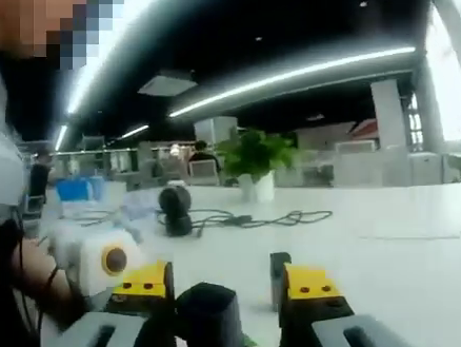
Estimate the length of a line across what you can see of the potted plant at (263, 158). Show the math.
Real size ≈ 26.6 cm
Opposite edges: (238, 177), (289, 140)
Size in the image = √((289 − 238)² + (177 − 140)²) = 63 px
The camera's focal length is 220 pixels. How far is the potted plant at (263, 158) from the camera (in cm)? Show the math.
Distance = focal length × real size ÷ size in the image = 220 × 26.6 ÷ 63 = 92.9 cm
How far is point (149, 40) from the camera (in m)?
2.631
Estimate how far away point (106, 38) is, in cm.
222.9
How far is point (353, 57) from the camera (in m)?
3.202
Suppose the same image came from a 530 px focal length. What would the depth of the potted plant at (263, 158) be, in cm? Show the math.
Distance = focal length × real size ÷ size in the image = 530 × 26.6 ÷ 63 = 223.8 cm
